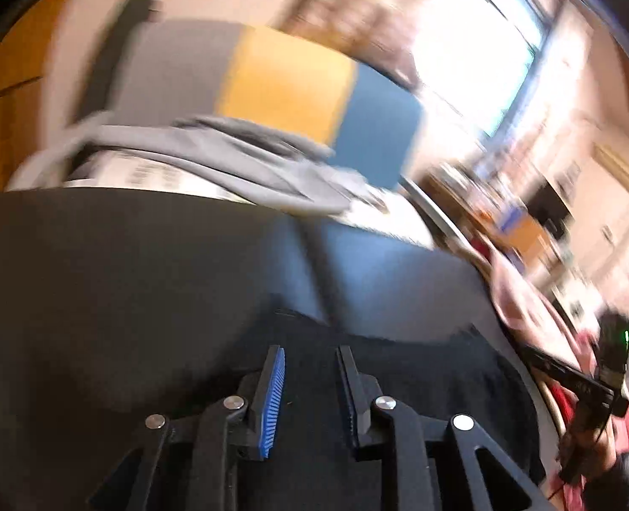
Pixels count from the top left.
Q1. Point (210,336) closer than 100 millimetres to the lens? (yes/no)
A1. no

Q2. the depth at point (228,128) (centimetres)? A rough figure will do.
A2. The depth is 63 centimetres.

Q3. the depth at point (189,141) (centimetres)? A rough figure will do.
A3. Approximately 54 centimetres.

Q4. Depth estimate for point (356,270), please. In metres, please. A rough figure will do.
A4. 0.34 metres or so.

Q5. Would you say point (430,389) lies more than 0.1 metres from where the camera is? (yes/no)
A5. yes

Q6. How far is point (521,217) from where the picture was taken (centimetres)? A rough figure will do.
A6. The depth is 170 centimetres.

